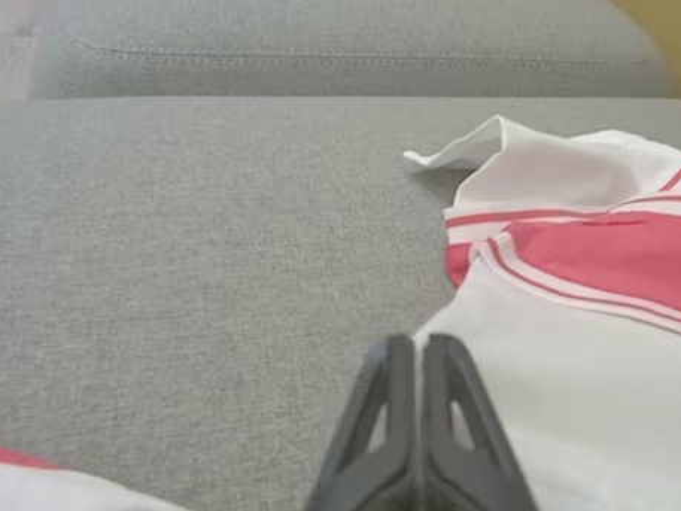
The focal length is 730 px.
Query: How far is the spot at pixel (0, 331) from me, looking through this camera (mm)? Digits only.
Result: 234
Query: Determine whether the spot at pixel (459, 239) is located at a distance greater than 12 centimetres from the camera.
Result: Yes
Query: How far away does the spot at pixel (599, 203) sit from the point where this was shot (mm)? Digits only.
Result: 279
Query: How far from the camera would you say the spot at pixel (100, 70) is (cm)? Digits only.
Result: 56.1
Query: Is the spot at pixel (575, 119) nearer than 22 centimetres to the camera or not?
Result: No
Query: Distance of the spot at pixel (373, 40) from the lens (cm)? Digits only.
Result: 58.8
